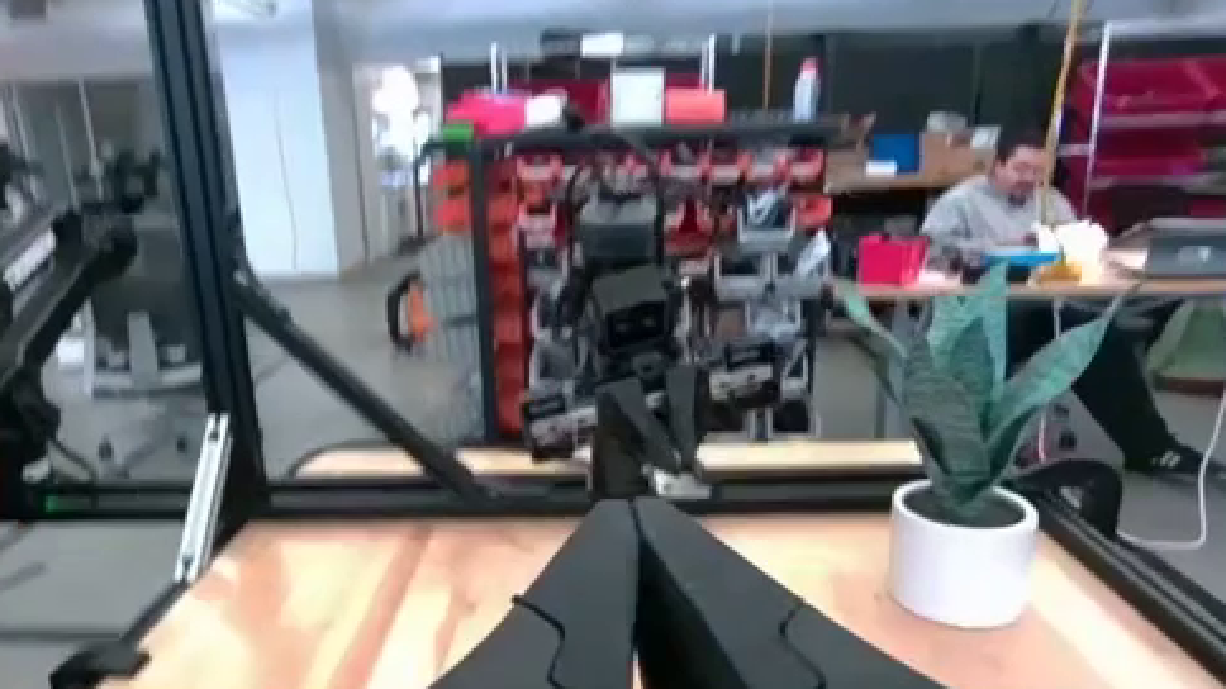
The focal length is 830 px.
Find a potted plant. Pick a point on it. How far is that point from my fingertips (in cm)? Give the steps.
Where the fingertips would meet: at (626, 530), depth: about 10.9 cm
Potted plant: at (963, 523), depth: about 58.3 cm
Ahead = object depth - fingertip depth = 58.3 - 10.9 = 47.4 cm
Right of the fingertips: about 28.6 cm
Down from the fingertips: about 7.6 cm
Straight-line distance = sqrt(ahead^2 + right^2 + down^2) = sqrt(47.4^2 + 28.6^2 + 7.6^2) = 55.9 cm
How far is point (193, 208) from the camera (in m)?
0.70
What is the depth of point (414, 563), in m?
0.69
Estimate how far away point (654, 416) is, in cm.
54.0
